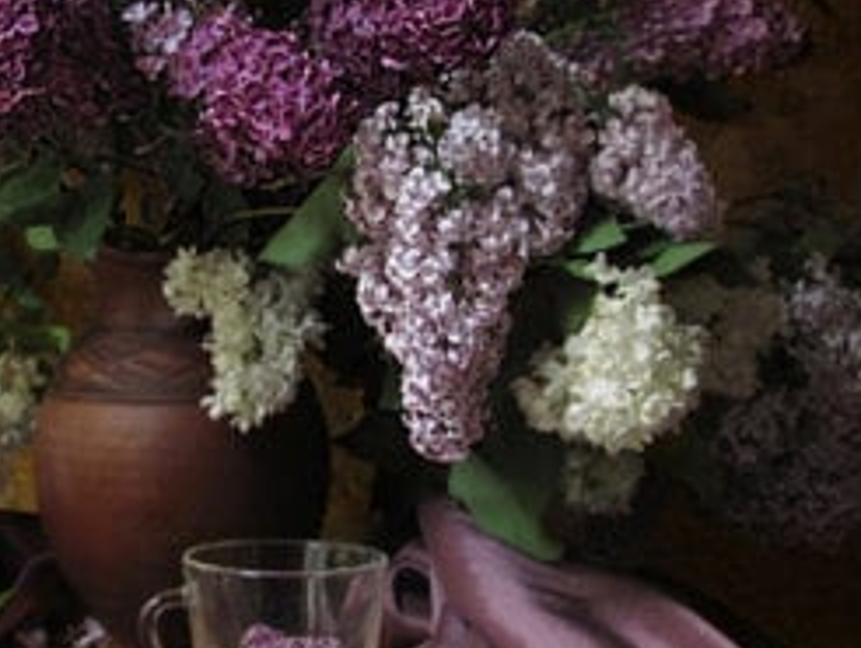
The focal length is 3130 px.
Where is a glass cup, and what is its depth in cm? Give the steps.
Location: (274, 628)
Edges: (141, 635), (379, 625)
Size in the image = sqrt((379 - 141)^2 + (635 - 625)^2) = 238 px
Real size: about 10.9 cm
Depth = focal length * real size / size in the image = 3130 * 10.9 / 238 = 143.3 cm
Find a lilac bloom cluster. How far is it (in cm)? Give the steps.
Location: (463, 229)
Edges: (411, 443), (512, 40)
Size in the image = sqrt((512 - 411)^2 + (443 - 40)^2) = 415 px
Real size: about 18.3 cm
Depth = focal length * real size / size in the image = 3130 * 18.3 / 415 = 138.0 cm
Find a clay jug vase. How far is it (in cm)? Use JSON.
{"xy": [159, 453], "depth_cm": 150.3}
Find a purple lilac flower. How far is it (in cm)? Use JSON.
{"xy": [820, 418], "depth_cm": 150.2}
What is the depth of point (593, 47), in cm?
148.5
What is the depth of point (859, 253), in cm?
154.4
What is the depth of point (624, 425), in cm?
136.9
